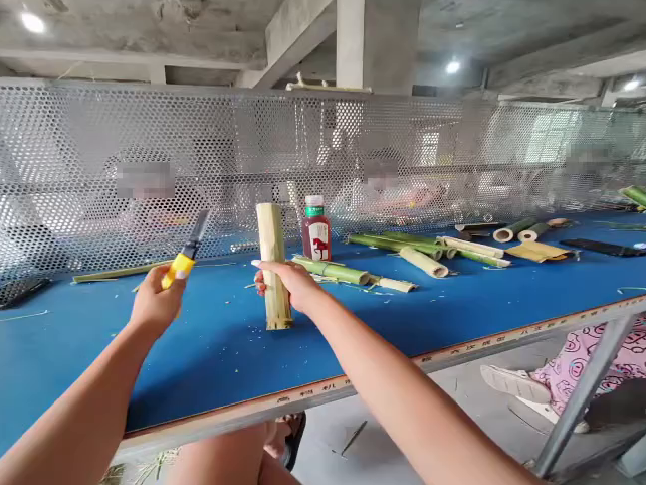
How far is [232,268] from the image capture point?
29.53 inches

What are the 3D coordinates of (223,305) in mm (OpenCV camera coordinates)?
(-171, 145, 529)

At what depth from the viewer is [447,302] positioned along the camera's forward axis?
20.89 inches

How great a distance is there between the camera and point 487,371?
4.739 feet

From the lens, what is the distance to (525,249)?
83.1 cm

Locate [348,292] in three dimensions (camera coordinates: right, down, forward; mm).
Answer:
(47, 125, 583)

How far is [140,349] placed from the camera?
1.013 feet

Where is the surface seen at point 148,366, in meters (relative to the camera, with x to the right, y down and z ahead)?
(-0.204, 0.193, 0.342)

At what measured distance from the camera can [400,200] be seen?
161.1 cm

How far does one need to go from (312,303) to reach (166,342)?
0.702ft

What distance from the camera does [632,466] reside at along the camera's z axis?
3.362ft

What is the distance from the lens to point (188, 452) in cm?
37.5

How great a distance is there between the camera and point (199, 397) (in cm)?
29.3
